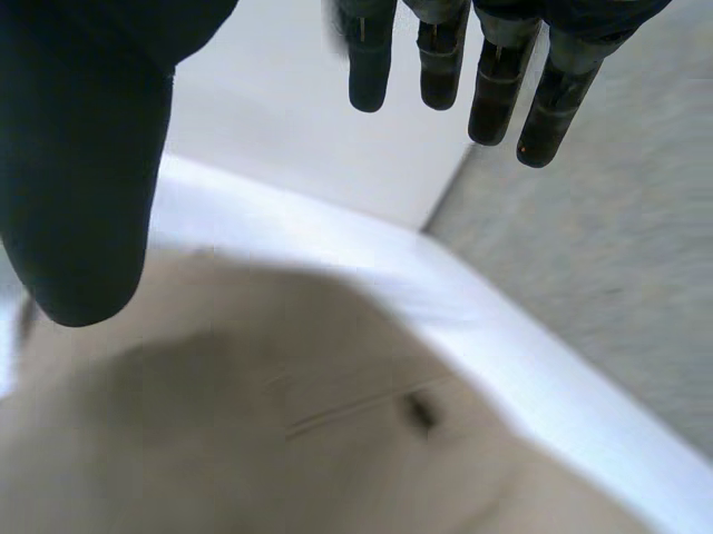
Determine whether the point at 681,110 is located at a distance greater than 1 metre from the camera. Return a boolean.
false
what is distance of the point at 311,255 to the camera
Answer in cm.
Roughly 47.2 centimetres from the viewpoint.
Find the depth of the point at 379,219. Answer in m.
Maybe 0.803 metres.
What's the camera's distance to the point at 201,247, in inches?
About 14.5 inches from the camera.
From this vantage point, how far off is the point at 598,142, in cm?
It's roughly 65.3 centimetres from the lens.
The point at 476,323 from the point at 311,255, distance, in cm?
Estimated: 22.2 centimetres.
